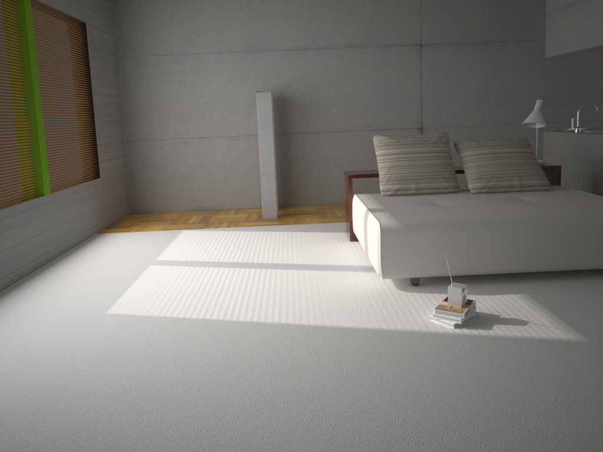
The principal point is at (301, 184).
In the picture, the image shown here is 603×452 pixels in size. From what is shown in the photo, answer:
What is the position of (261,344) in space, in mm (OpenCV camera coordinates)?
(-241, 958, 3111)

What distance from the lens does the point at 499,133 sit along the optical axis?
7.83 metres

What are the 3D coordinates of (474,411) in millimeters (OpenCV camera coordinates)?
(777, 1016, 2332)

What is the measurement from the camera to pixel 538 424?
2218 millimetres

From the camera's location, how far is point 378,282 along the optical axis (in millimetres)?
4152

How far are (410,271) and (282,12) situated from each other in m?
4.90

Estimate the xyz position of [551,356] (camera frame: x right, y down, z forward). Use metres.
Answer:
(1.35, 0.93, 2.81)

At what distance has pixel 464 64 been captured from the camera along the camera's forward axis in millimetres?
7680

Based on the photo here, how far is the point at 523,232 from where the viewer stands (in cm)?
392

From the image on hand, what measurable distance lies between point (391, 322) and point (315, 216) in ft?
12.1

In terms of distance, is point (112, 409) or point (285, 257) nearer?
point (112, 409)

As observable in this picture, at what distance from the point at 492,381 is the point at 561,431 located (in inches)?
17.6

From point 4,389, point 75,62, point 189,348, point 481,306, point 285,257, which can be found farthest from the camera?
point 75,62

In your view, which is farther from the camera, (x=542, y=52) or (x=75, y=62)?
(x=542, y=52)

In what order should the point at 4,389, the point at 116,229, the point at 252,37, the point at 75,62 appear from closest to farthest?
1. the point at 4,389
2. the point at 75,62
3. the point at 116,229
4. the point at 252,37

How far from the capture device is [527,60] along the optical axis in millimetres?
7696

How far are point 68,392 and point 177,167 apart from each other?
17.5 ft

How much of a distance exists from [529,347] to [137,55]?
6.53 meters

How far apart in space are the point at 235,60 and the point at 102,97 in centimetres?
194

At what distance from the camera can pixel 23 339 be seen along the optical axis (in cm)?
333

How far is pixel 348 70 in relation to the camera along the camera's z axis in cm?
766

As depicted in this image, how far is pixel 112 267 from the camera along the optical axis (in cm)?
492
